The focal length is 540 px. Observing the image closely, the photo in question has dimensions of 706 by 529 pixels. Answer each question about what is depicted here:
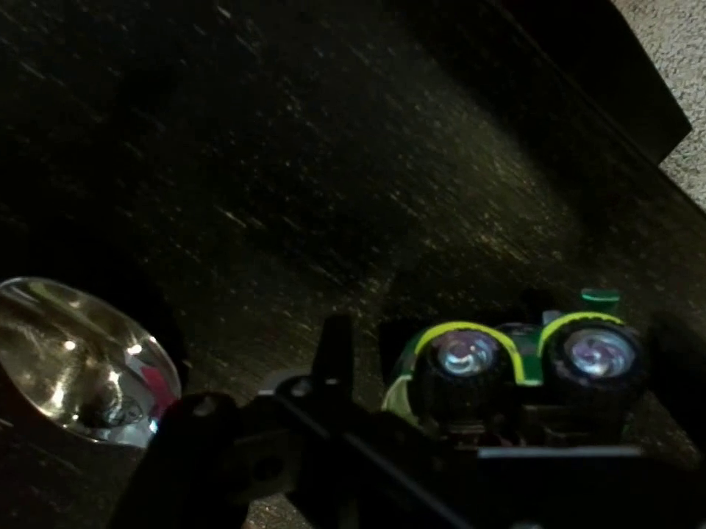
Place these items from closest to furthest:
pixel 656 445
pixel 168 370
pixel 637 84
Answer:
pixel 168 370, pixel 656 445, pixel 637 84

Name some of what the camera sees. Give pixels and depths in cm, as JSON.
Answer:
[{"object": "dark table", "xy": [255, 170], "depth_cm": 18.6}, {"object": "toy car", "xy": [529, 358], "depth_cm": 15.8}]

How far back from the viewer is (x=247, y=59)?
7.08 inches

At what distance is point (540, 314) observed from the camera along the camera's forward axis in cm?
20.3

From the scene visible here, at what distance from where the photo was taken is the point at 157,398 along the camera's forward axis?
180 millimetres

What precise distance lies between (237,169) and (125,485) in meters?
0.12

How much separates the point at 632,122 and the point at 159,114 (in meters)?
0.43

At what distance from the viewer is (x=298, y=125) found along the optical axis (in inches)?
7.26

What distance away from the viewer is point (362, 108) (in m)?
0.18

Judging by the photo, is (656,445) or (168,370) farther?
(656,445)

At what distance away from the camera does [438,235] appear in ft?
0.64

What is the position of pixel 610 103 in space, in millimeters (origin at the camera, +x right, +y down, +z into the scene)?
(225, -140, 455)

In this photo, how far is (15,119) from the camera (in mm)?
177

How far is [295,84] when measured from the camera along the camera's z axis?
0.18 m

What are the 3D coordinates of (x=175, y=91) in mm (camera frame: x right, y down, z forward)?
(-57, -56, 180)

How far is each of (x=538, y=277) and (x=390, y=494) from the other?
0.448 feet

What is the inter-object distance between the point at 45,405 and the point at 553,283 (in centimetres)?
17.8

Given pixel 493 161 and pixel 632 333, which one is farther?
pixel 493 161
